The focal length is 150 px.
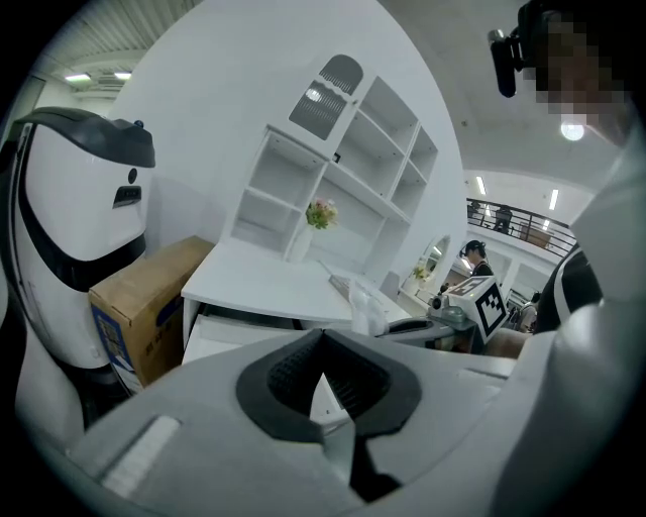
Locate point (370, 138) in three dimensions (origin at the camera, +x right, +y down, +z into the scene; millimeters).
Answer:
(288, -712, 764)

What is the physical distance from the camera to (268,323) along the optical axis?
56.1 centimetres

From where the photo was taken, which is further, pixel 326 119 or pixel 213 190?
pixel 213 190

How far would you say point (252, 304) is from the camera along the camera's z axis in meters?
0.345

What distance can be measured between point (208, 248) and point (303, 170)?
672mm

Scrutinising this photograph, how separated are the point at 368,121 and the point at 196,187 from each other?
99.2 cm

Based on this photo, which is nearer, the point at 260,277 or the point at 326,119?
the point at 260,277

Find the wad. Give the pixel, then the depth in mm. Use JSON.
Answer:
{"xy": [364, 302], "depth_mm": 167}

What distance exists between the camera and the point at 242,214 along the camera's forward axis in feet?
2.581

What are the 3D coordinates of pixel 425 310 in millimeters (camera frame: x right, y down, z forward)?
(997, 530, 1277)

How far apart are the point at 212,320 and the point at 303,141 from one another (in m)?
0.727

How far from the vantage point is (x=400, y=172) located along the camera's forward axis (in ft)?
2.605

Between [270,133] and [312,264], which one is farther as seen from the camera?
[312,264]

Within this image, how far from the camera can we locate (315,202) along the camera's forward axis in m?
0.678

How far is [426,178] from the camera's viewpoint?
3.021 ft

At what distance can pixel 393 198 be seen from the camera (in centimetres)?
113.9

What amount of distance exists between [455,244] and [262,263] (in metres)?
2.668

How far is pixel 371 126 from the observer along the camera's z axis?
2.154 feet
